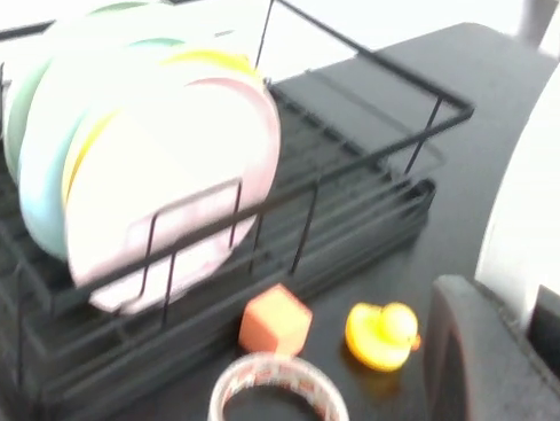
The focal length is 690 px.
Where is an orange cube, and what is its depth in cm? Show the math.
Pixel: (274, 320)
Edge pixels: (244, 312), (308, 330)
Size in the image = √((308 − 244)² + (330 − 312)²) = 66 px
Actual size ≈ 5.0 cm
Distance from the camera = focal length × actual size ÷ size in the image = 690 × 5.0 ÷ 66 = 52.3 cm
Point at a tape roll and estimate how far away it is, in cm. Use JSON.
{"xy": [276, 391], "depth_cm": 50.9}
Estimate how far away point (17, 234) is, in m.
0.601
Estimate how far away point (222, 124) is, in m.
0.524
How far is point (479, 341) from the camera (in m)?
0.089
